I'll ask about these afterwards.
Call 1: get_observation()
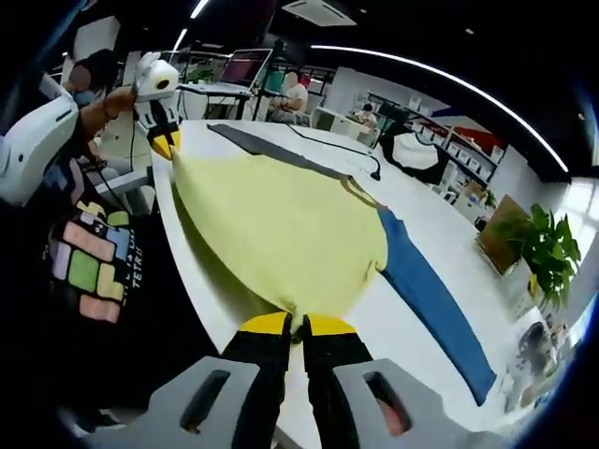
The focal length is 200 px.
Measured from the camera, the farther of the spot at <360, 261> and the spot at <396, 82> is the spot at <396, 82>.
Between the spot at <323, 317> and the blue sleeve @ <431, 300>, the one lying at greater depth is the blue sleeve @ <431, 300>.
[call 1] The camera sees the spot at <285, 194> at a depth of 33 centimeters.
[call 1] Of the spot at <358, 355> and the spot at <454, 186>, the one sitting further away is the spot at <454, 186>.
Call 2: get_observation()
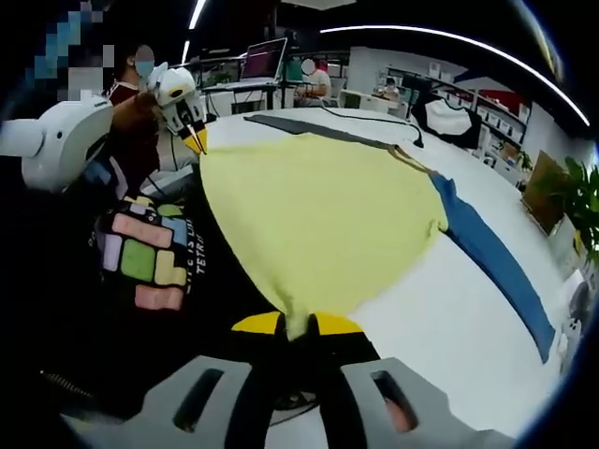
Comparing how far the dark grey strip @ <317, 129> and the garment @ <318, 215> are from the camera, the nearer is the garment.
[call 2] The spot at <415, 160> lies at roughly 38 centimeters from the camera.
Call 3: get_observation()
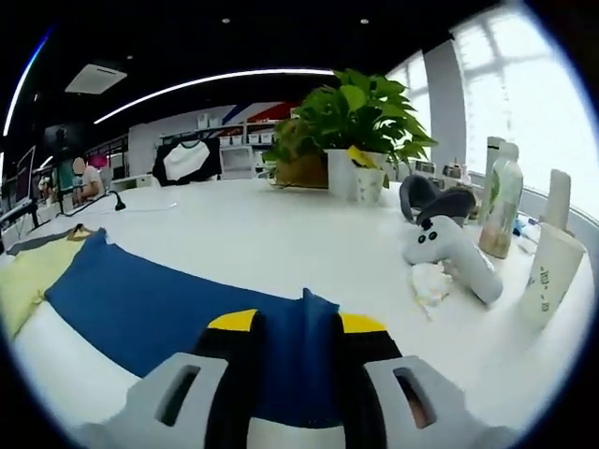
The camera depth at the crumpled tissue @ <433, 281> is 13 centimeters.
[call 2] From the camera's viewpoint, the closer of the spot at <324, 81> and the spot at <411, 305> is the spot at <411, 305>.
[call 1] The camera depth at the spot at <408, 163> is 100 centimeters.
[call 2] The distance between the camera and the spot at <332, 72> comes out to 540 centimeters.
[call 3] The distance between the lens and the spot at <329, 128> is 38 centimeters.
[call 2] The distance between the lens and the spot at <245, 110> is 201 centimeters.
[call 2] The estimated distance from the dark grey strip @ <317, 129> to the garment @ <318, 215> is 37 centimeters.
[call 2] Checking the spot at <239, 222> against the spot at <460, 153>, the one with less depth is the spot at <239, 222>.
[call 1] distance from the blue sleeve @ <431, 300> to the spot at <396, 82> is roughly 626 centimeters
